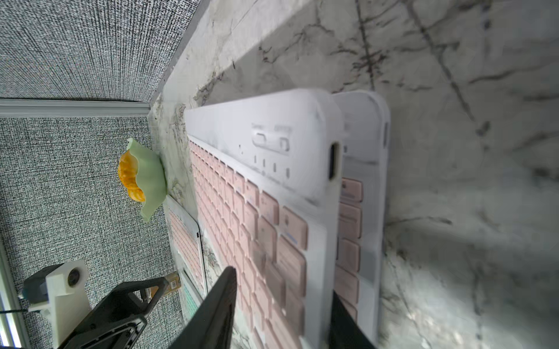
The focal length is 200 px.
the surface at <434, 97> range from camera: 7.3 cm
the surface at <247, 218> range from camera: 11.0 cm
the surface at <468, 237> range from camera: 7.1 cm
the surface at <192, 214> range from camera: 38.4 cm
